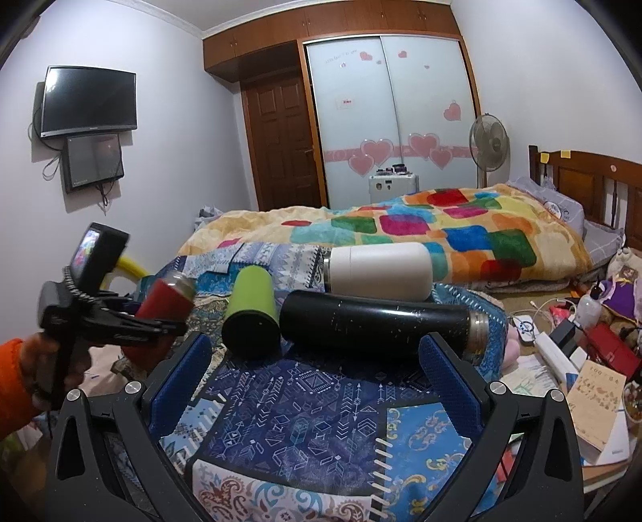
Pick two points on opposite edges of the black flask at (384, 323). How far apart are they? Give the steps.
Real span ≈ 5.3 cm
Edges: (382, 356), (387, 299)
Apparent span = √((387 − 382)² + (356 − 299)²) = 57 px
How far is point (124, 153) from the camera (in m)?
1.097
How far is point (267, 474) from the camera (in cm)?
13.0
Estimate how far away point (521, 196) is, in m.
0.796
